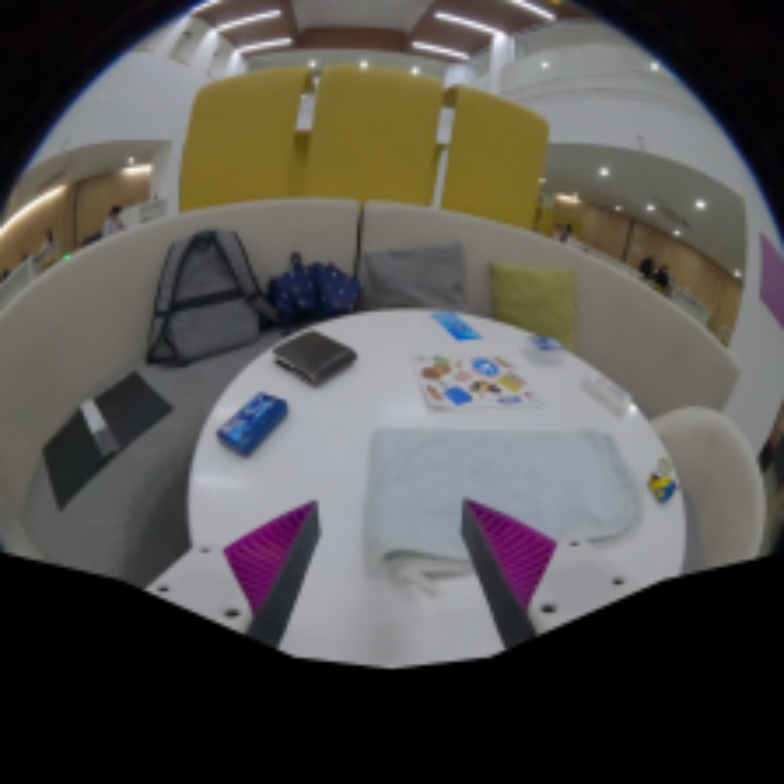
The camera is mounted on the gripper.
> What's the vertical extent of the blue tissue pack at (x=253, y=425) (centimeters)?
2.4 centimeters.
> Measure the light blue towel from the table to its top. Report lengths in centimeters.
2.9 centimeters.
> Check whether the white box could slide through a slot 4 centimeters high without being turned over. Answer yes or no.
Yes.
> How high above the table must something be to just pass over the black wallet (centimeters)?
2.6 centimeters.
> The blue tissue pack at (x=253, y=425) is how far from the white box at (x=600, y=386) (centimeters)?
63.1 centimeters.
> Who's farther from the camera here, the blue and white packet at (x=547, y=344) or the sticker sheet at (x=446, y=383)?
The blue and white packet.
